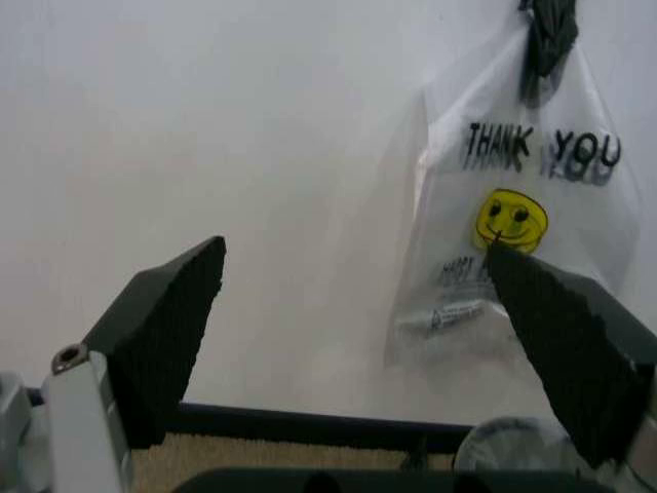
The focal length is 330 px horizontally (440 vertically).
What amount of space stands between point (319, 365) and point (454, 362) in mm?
235

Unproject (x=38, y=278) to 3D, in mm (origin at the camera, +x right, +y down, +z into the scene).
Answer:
(-436, 35, 498)

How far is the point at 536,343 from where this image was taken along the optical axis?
0.098 meters

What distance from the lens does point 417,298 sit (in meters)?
0.459

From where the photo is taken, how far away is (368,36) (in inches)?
16.61

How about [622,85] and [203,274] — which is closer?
[203,274]

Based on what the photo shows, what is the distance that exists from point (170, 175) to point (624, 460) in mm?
493

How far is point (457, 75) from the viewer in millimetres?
418

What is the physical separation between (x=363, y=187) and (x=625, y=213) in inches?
13.72

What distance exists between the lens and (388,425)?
0.618m

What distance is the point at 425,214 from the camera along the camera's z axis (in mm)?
408

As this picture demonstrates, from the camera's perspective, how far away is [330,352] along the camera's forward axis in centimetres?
56.5

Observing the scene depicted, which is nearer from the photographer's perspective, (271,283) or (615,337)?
(615,337)

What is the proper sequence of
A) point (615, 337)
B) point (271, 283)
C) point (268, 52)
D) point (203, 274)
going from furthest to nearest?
point (271, 283)
point (268, 52)
point (203, 274)
point (615, 337)

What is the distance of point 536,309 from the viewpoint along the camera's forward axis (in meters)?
0.098

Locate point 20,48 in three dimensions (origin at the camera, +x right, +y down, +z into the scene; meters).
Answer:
(-0.377, -0.184, 0.406)

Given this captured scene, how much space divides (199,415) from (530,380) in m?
0.597

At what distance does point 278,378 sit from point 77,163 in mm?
385

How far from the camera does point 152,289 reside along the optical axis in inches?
3.56

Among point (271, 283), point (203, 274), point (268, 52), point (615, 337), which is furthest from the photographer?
point (271, 283)

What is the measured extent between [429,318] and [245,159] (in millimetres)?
314

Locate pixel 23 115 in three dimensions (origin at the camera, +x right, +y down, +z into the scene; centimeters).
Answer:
(-39.5, -12.9, 42.9)

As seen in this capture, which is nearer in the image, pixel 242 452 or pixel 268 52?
pixel 268 52
